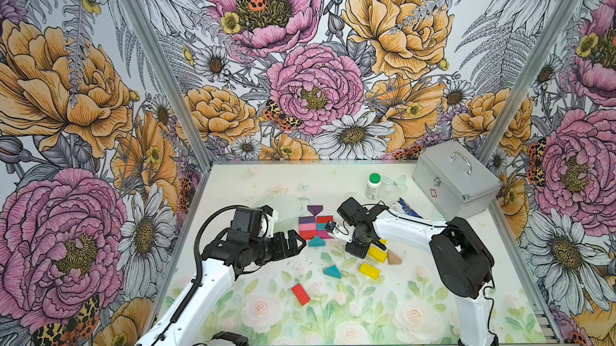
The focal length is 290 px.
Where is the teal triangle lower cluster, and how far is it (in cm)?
(316, 241), 97.4 cm
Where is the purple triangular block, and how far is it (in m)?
(314, 209), 1.059 m
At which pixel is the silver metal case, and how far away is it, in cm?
(454, 176), 99.3 cm
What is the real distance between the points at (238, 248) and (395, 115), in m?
0.786
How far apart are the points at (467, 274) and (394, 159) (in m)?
0.809
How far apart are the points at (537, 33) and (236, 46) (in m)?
0.926
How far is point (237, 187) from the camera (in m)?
1.157
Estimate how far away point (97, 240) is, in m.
0.691
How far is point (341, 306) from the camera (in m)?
0.854
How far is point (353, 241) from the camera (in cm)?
86.3
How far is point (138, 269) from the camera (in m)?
0.837
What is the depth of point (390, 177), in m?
1.193
